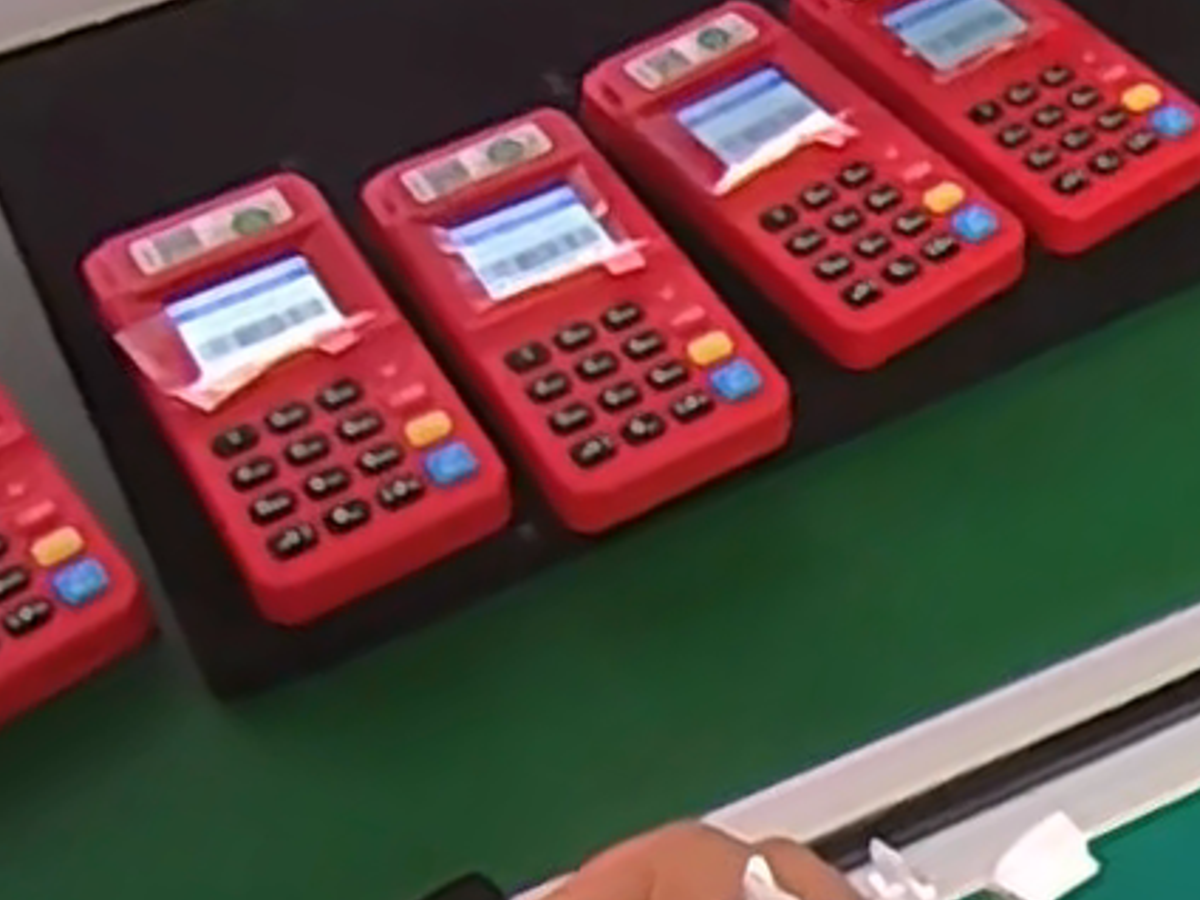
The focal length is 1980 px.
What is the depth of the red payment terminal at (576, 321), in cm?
49.3
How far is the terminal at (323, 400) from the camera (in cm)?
47.1
